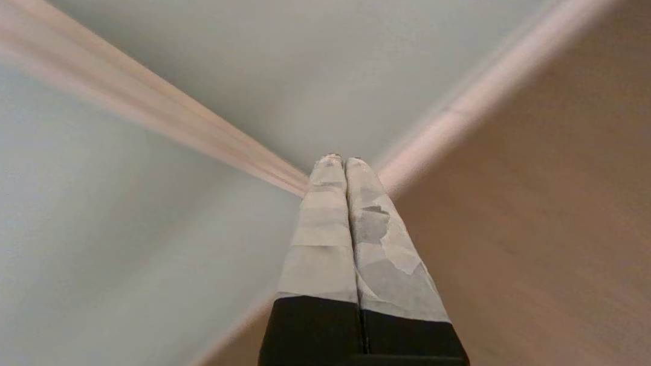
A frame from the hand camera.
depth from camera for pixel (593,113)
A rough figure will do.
87 cm
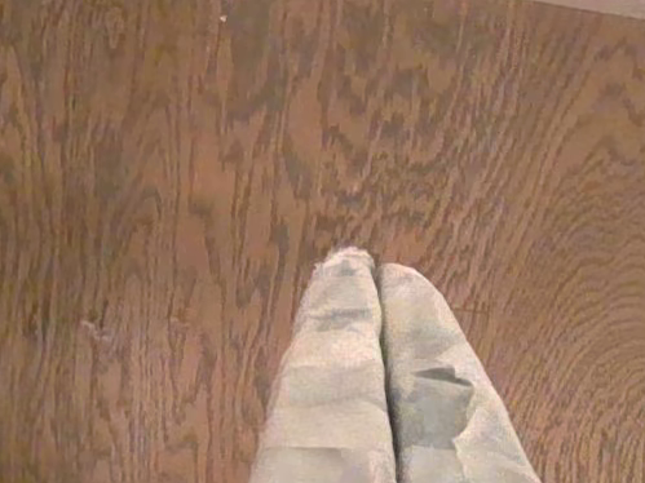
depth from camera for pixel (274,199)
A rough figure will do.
60 cm
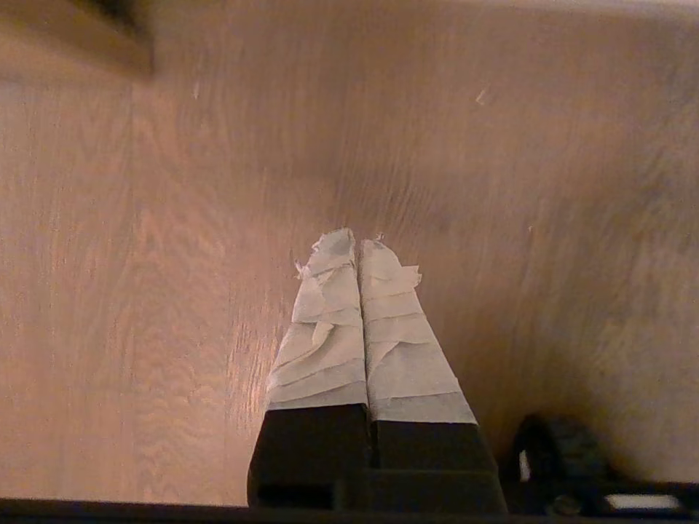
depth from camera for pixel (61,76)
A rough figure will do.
50 cm
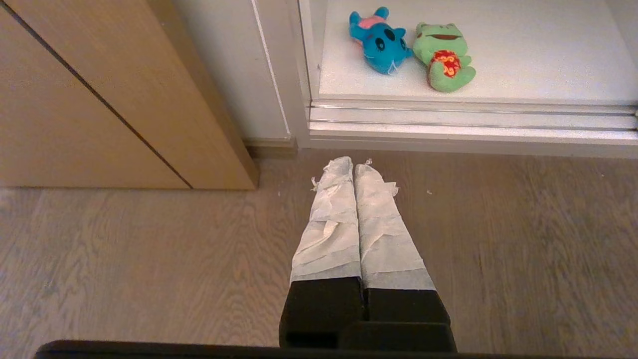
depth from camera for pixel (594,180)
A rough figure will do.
77 cm
